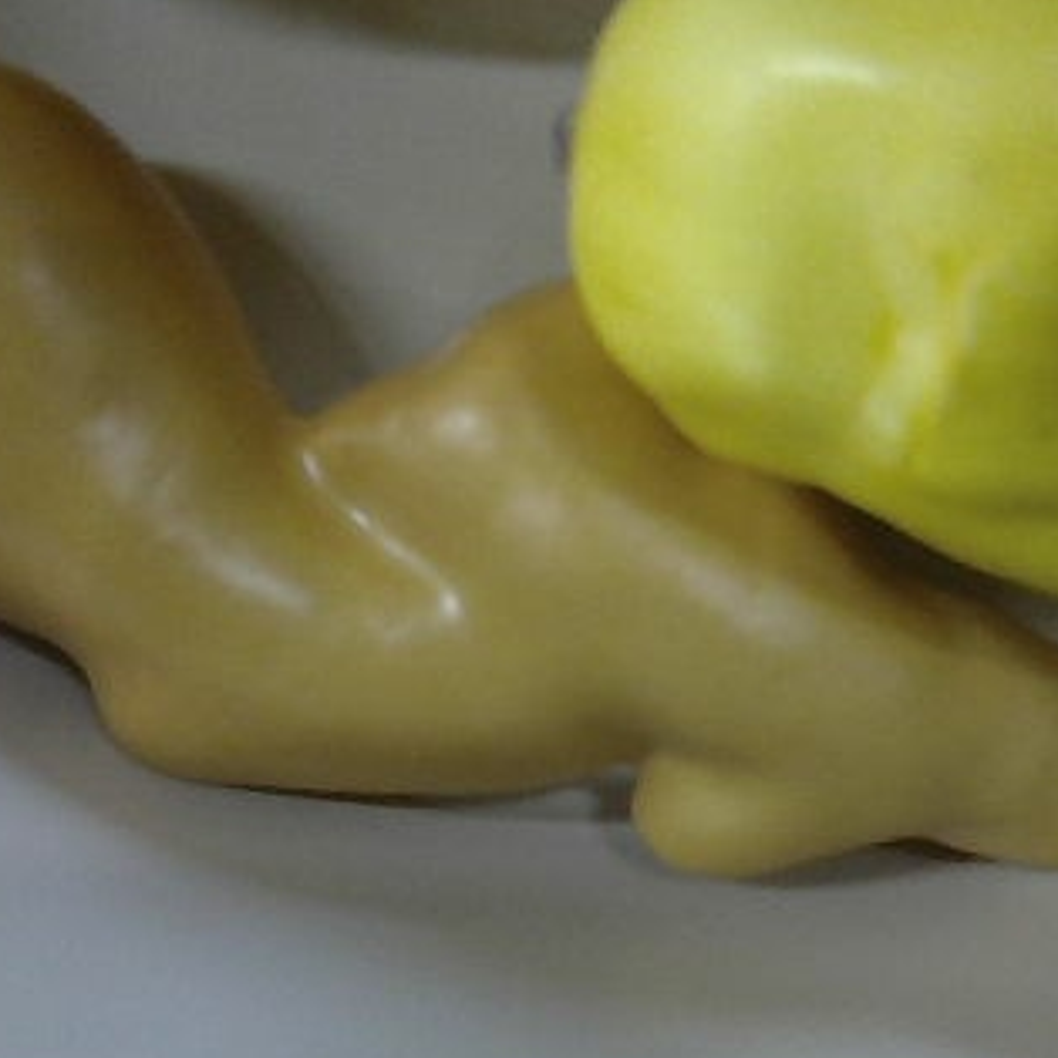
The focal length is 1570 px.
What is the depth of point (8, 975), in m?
0.112
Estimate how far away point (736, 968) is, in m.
0.132
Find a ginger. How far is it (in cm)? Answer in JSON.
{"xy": [456, 584], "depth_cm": 13.2}
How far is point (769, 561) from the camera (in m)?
0.129
